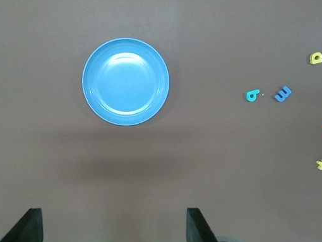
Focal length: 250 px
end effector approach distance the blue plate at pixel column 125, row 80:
420 millimetres
